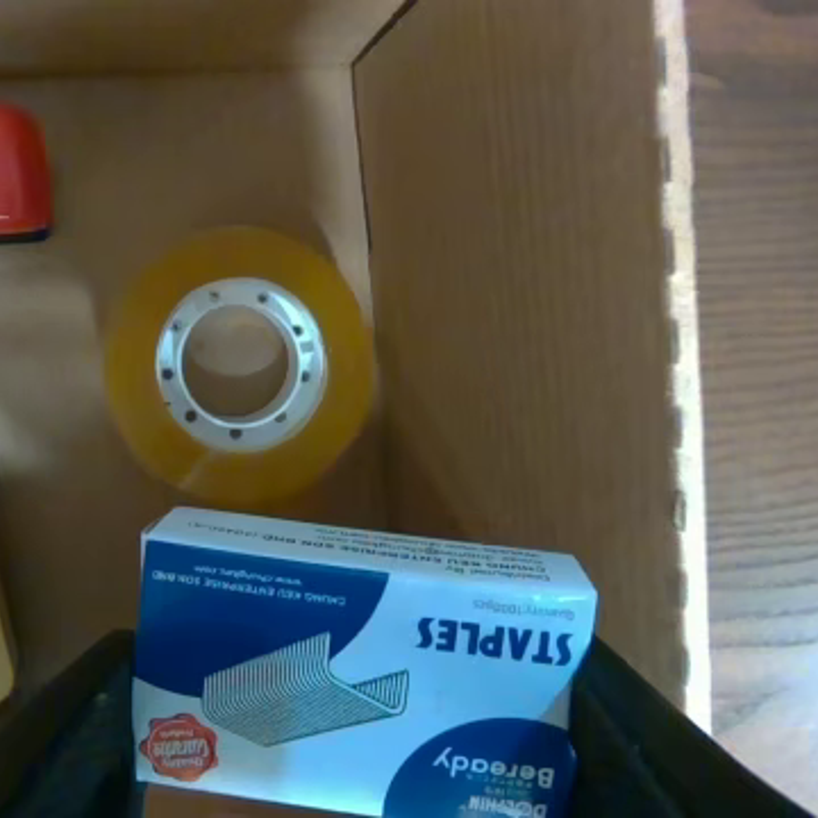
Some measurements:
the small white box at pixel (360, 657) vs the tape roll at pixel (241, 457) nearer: the small white box
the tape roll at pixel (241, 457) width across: 54 mm
